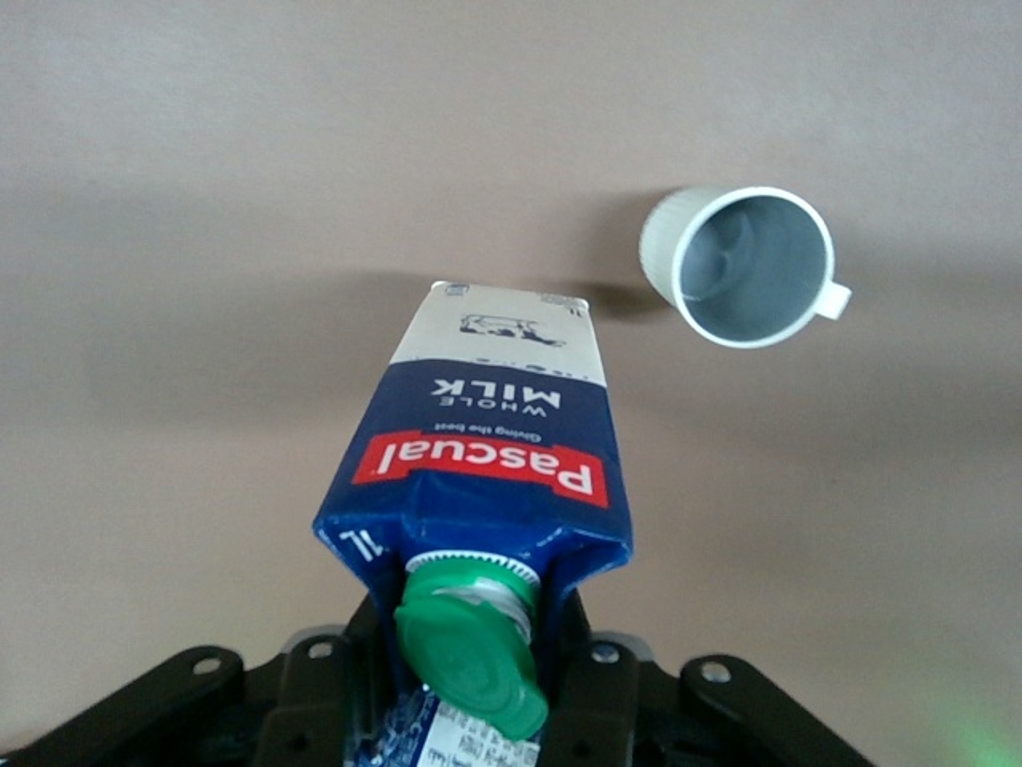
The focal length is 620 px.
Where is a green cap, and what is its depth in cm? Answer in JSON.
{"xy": [463, 646], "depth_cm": 11.6}
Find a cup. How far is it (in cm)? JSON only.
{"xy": [740, 259], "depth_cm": 40.6}
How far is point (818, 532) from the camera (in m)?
0.49
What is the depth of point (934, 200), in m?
0.40
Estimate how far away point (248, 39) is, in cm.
35.7
